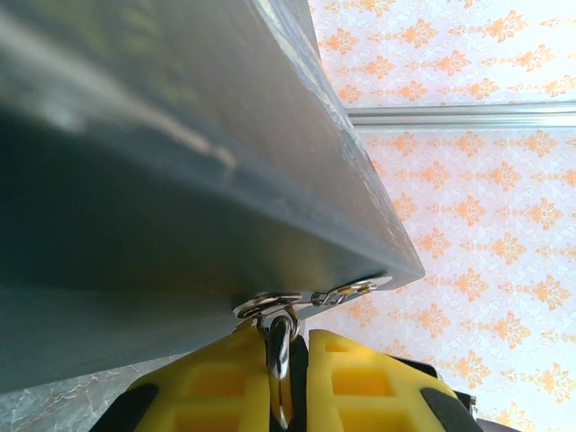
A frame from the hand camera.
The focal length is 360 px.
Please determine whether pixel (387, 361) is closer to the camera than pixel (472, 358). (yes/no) yes
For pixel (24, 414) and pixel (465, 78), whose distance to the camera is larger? Pixel (465, 78) is deeper.
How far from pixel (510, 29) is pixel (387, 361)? 64.8 centimetres
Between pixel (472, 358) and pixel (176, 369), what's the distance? I get 67.1 centimetres.
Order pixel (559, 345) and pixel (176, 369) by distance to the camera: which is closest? That's pixel (176, 369).
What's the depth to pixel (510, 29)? 53.5 centimetres, roughly.
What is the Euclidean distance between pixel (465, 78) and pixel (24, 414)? Roughly 74.7 centimetres in a straight line.
